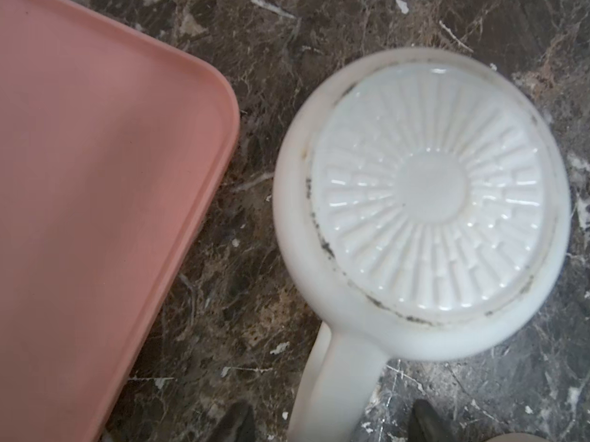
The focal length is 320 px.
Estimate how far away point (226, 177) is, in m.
0.176
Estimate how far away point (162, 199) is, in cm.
16.9
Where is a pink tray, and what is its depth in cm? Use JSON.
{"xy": [55, 132], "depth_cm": 17.0}
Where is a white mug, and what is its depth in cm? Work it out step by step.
Position in the image: (422, 193)
Edge pixels: (284, 262), (566, 243)
Span in pixels = √((566 − 284)² + (262 − 243)²) = 283 px
True span ≈ 8.0 cm
Distance from the camera = focal length × true span / span in pixels = 320 × 8.0 / 283 = 9.0 cm
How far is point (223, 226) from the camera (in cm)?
17.2
